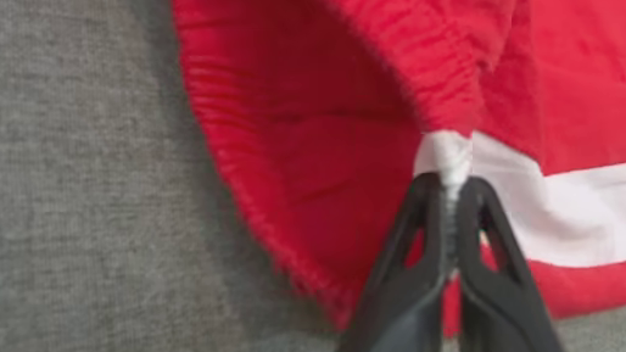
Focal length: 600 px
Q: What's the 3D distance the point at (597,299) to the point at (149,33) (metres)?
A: About 0.137 metres
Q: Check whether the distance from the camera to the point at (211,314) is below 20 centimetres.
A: Yes
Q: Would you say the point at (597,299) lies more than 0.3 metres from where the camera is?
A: No
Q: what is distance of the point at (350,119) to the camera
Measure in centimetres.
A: About 12.4 centimetres
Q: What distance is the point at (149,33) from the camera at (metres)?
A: About 0.117 metres
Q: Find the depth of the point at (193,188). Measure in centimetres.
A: About 11.5 centimetres
